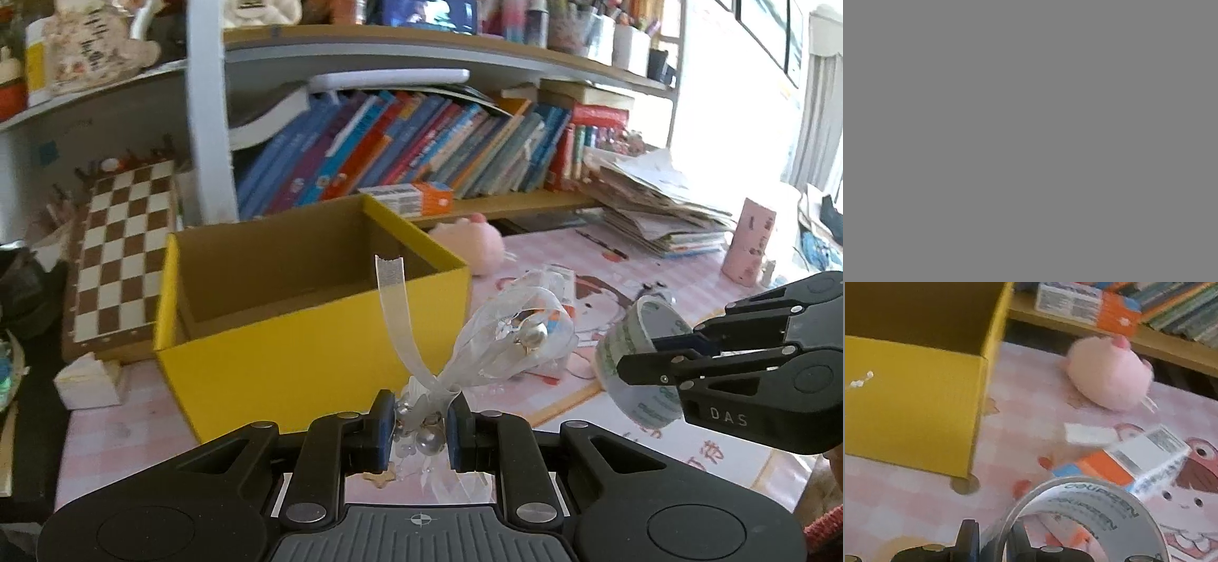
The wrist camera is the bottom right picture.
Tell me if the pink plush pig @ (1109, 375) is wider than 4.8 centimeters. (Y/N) Y
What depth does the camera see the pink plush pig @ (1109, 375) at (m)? approximately 0.417 meters
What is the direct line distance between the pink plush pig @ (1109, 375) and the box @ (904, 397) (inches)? approximately 8.9 inches
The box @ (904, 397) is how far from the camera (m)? approximately 0.301 meters
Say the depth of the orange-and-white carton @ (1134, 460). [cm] approximately 31.9 centimeters
